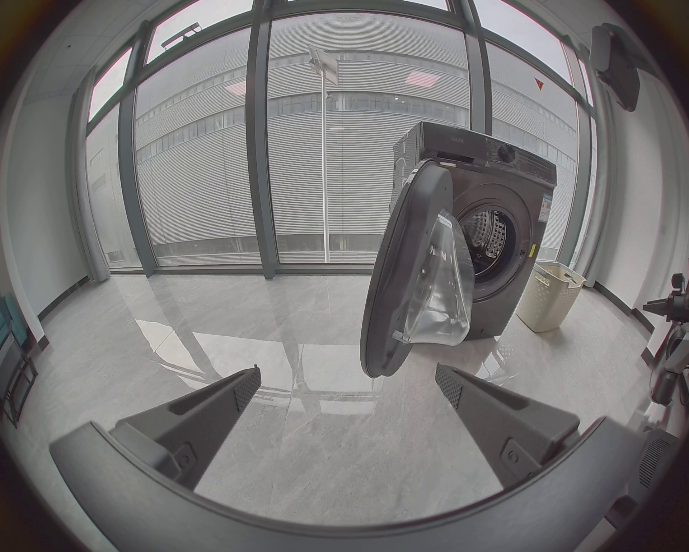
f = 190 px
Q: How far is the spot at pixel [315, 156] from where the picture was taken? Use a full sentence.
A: In this image, the depth of the spot at pixel [315, 156] is roughly 1078 mm.
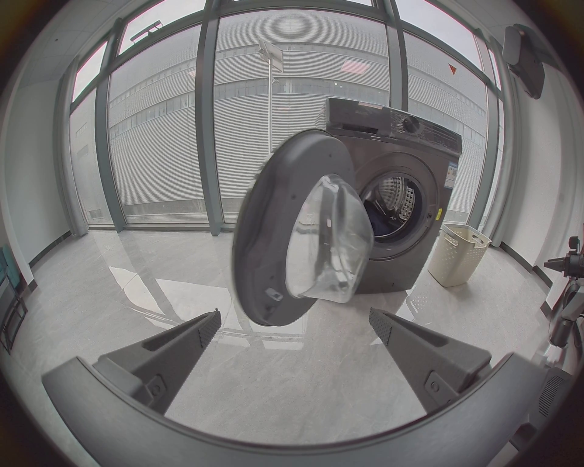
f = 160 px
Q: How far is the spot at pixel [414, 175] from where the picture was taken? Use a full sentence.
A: In this image, the depth of the spot at pixel [414, 175] is roughly 473 mm.
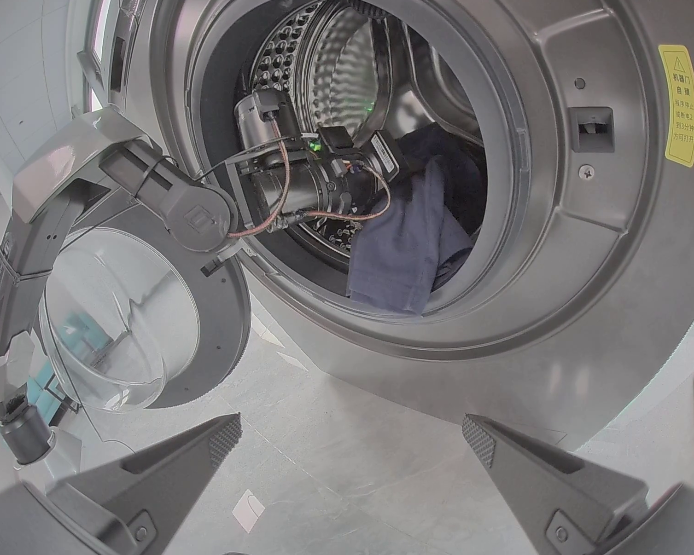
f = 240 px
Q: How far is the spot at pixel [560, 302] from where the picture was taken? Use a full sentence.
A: In this image, the depth of the spot at pixel [560, 302] is roughly 127 mm.
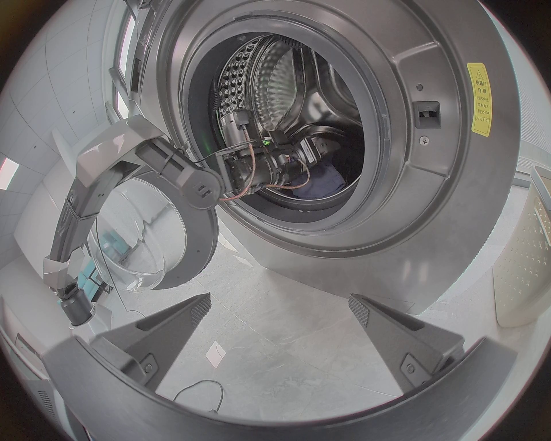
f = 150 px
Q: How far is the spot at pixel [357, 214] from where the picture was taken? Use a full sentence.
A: In this image, the depth of the spot at pixel [357, 214] is roughly 171 mm.
